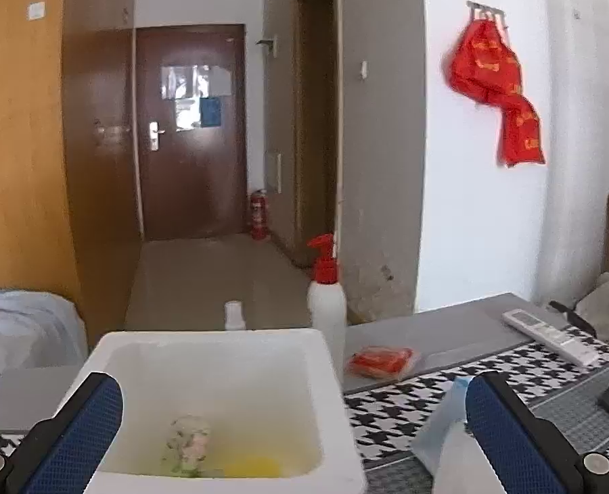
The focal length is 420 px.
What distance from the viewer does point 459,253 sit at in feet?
5.381

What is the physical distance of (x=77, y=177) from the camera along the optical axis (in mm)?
1386

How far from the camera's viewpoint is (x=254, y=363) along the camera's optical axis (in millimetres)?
316

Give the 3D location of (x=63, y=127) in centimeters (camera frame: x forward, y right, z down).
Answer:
(117.5, -79.3, -40.1)

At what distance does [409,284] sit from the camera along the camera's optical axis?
167.1cm

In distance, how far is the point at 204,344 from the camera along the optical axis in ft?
1.018

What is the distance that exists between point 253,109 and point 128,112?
120.1cm

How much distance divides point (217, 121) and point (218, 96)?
9.39 inches

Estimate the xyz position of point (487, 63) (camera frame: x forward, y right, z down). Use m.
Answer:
(1.310, 0.669, -0.670)

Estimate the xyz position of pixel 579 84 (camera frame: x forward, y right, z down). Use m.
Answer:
(1.636, 1.377, -0.813)

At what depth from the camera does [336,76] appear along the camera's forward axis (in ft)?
7.025

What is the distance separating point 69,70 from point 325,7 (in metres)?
1.878

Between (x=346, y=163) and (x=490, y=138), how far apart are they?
0.823 metres

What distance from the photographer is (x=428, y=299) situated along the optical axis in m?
1.654

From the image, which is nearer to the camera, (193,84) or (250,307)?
(250,307)

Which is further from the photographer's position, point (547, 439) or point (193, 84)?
point (193, 84)

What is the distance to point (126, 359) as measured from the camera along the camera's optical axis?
0.968ft

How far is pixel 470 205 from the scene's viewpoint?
159.5cm

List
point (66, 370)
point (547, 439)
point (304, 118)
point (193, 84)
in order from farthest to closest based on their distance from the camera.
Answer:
point (193, 84), point (304, 118), point (66, 370), point (547, 439)

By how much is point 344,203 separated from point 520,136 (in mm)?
1016

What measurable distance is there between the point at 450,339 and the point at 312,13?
8.560 feet

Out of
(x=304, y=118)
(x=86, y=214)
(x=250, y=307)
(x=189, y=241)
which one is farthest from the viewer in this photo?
(x=189, y=241)

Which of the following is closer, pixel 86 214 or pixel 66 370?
pixel 66 370
